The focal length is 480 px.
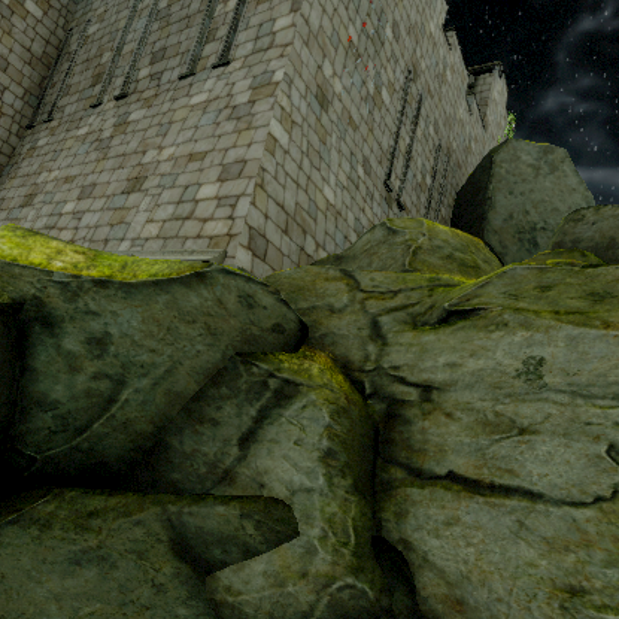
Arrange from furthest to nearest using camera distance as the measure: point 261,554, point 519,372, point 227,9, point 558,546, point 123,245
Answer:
point 227,9
point 123,245
point 519,372
point 261,554
point 558,546

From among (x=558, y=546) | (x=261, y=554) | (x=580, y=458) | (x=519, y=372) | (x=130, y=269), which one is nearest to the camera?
(x=558, y=546)

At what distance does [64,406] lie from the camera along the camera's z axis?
331 centimetres

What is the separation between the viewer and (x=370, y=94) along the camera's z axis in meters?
11.4

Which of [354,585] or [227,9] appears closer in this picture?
[354,585]

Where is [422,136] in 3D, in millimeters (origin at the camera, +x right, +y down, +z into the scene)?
(3231, -5093, 14697)

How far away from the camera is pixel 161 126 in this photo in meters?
9.29

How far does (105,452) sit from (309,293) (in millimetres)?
2494

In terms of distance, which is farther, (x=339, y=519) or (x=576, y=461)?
(x=339, y=519)

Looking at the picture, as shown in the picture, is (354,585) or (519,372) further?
(519,372)

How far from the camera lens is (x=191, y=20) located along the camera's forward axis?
10.5 m

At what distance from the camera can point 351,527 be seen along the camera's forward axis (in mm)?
3191

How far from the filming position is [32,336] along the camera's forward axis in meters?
3.23

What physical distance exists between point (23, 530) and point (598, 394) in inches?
147

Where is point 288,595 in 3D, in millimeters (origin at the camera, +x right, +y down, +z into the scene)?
(-147, 1806, 3011)

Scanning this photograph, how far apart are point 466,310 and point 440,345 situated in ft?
1.11

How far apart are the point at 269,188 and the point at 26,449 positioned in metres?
5.23

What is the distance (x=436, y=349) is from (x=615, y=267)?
1337mm

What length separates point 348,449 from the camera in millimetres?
3593

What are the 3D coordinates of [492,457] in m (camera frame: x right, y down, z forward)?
(1.15, 0.95, 3.27)

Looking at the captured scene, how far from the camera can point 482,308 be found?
3.95m

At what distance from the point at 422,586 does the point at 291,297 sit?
278 cm

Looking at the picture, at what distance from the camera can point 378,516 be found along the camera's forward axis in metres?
3.39
